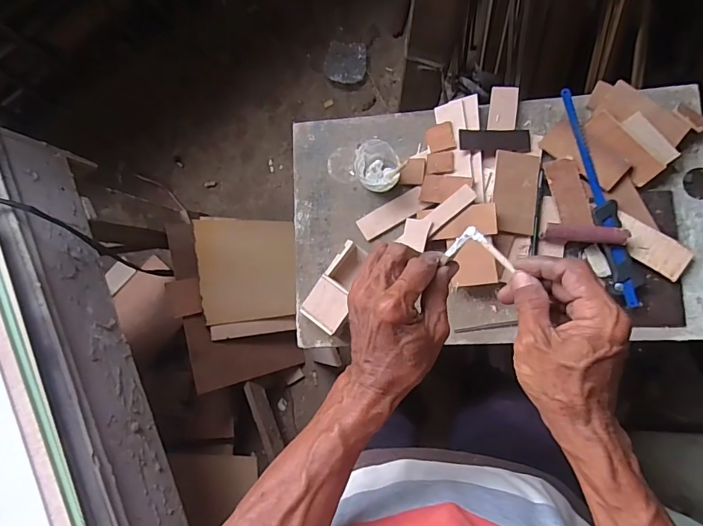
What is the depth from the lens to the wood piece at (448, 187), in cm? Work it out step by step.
Edges: (421, 185), (471, 187)
Real size across the line of sight ≈ 7.0 cm
Apparent size = √((471 − 421)² + (187 − 185)²) = 50 px
Focal length ≈ 440 px
Depth = focal length × real size ÷ apparent size = 440 × 7.0 ÷ 50 = 61.6 cm
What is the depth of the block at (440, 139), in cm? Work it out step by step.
Edges: (425, 142), (454, 135)
Real size across the line of sight ≈ 4.4 cm
Apparent size = √((454 − 425)² + (142 − 135)²) = 30 px
Depth = focal length × real size ÷ apparent size = 440 × 4.4 ÷ 30 = 64.5 cm
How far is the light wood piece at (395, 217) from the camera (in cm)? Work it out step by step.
Edges: (357, 226), (421, 188)
Real size across the line of sight ≈ 11.0 cm
Apparent size = √((421 − 357)² + (226 − 188)²) = 74 px
Depth = focal length × real size ÷ apparent size = 440 × 11.0 ÷ 74 = 65.4 cm
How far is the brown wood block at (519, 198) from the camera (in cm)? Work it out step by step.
Edges: (519, 152), (510, 233)
Real size across the line of sight ≈ 11.3 cm
Apparent size = √((519 − 510)² + (233 − 152)²) = 81 px
Depth = focal length × real size ÷ apparent size = 440 × 11.3 ÷ 81 = 61.4 cm
